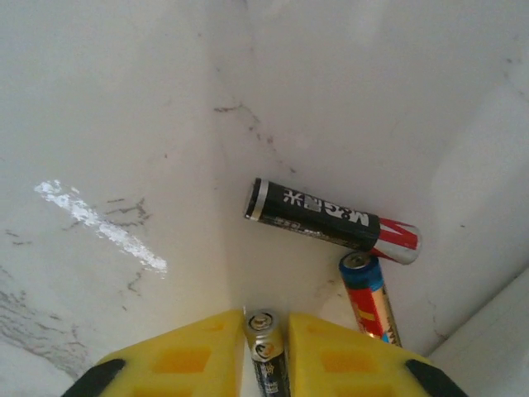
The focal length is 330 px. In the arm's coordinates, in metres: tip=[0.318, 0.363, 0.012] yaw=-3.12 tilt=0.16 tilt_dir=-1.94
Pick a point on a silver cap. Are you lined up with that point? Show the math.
Silver cap: pixel (266, 354)
Going straight down, the gripper lands at: (266, 326)
Offset right in the picture ≈ 0.000 m
Offset up in the picture ≈ -0.005 m
Picture right, in the arm's axes = (cos(yaw), sin(yaw)) = (cos(-3.12), sin(-3.12)) = (-1.000, -0.022)
Picture up, in the arm's axes = (-sin(yaw), cos(yaw)) = (0.022, -1.000)
Move = offset right × picture right + offset up × picture up = 0.000 × (-1.000, -0.022) + (-0.005) × (0.022, -1.000) = (0.000, 0.005) m
New position = tip + move = (0.318, 0.363) + (0.000, 0.005) = (0.318, 0.368) m
Distance to move = √(0.000² + 0.005²) = 0.005 m
Lined up (within 0.02 m)? 0.005 < 0.02, so yes
